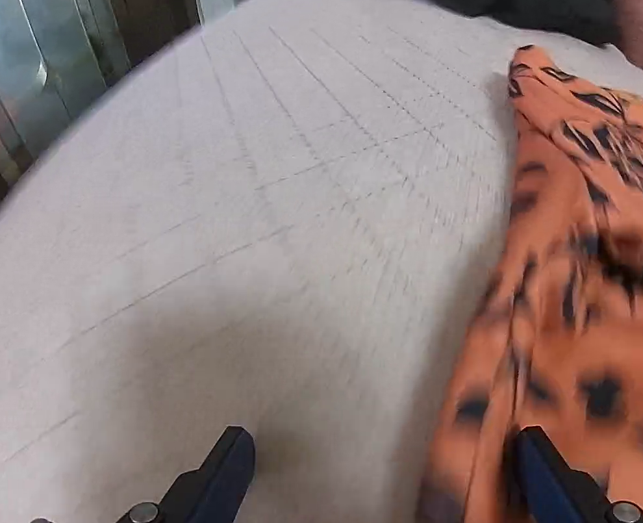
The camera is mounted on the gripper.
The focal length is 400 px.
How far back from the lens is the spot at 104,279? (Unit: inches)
about 7.9 inches
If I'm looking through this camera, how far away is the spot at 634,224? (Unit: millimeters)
about 143 millimeters
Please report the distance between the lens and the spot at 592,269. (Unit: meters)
about 0.145 meters
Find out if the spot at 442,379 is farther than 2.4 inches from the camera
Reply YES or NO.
YES
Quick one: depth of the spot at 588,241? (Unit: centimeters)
about 14.5 centimeters
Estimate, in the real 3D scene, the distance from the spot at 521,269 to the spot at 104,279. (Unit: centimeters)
about 20.4 centimeters
